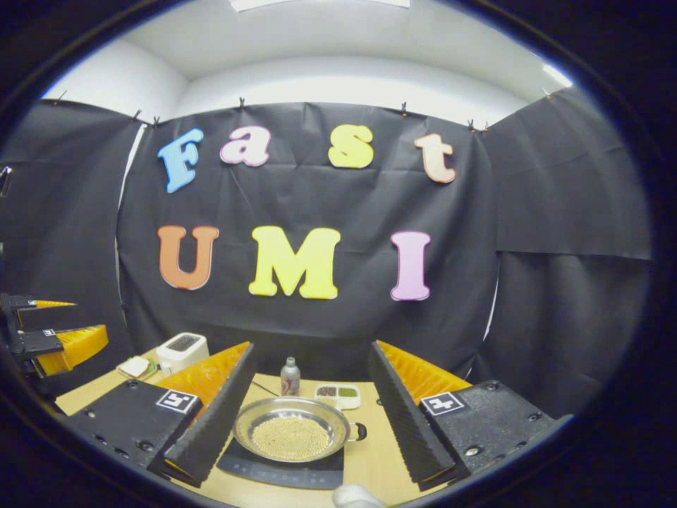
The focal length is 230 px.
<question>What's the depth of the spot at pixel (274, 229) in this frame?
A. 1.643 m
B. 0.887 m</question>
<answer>B. 0.887 m</answer>
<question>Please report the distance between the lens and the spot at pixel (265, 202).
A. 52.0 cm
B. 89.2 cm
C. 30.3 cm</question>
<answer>B. 89.2 cm</answer>
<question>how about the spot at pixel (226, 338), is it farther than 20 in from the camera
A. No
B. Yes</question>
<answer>B. Yes</answer>
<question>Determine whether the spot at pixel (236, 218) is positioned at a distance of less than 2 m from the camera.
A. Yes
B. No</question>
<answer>A. Yes</answer>
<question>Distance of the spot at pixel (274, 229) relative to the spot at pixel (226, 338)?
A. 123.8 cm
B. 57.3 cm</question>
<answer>B. 57.3 cm</answer>
